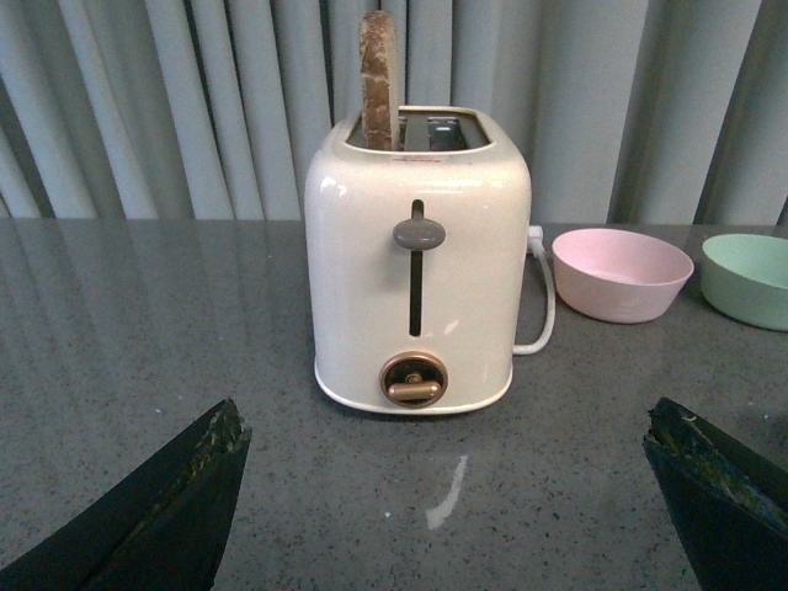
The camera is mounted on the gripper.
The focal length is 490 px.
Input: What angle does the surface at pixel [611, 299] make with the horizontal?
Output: 73°
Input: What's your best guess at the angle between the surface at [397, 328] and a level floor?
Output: 88°
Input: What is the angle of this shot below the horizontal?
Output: 29°
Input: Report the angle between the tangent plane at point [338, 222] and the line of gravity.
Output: 7°
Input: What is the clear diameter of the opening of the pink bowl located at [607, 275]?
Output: 113 millimeters
